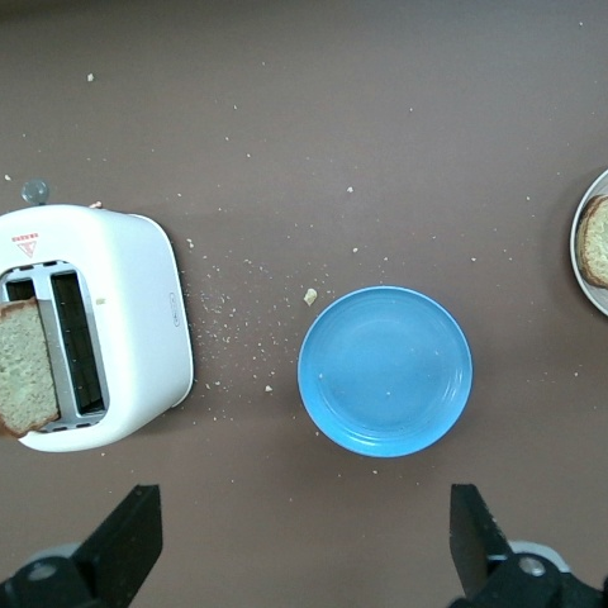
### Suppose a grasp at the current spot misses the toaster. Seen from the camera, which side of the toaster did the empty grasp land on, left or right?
right

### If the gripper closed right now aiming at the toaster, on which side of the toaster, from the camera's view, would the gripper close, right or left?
right

